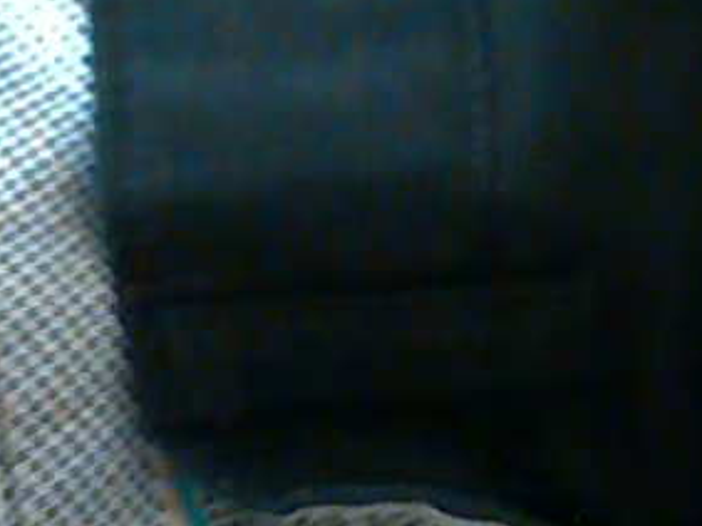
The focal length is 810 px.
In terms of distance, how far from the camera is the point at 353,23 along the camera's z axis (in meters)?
0.12

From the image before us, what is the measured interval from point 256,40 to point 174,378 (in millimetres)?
51

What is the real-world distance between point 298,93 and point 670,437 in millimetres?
72

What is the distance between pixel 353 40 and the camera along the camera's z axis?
0.393 ft

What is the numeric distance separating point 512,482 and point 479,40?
0.207ft

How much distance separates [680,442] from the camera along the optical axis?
0.12m

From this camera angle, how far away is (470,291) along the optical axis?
0.11m

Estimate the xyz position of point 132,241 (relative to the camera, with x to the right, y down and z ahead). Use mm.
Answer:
(-31, -3, 112)

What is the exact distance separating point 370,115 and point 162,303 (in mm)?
40

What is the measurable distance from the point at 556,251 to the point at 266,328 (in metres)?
0.04

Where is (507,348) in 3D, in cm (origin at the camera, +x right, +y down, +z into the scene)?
(2.2, 1.2, 11.4)

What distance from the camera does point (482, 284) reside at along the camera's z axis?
11.4cm

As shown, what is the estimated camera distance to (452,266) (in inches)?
4.49

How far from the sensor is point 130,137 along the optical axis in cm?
11.5

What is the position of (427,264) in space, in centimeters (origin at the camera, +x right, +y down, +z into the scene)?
(1.0, 0.0, 11.4)

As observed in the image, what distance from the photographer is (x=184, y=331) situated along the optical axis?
11.1 centimetres

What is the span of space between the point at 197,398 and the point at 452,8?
67mm

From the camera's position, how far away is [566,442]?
4.52 inches
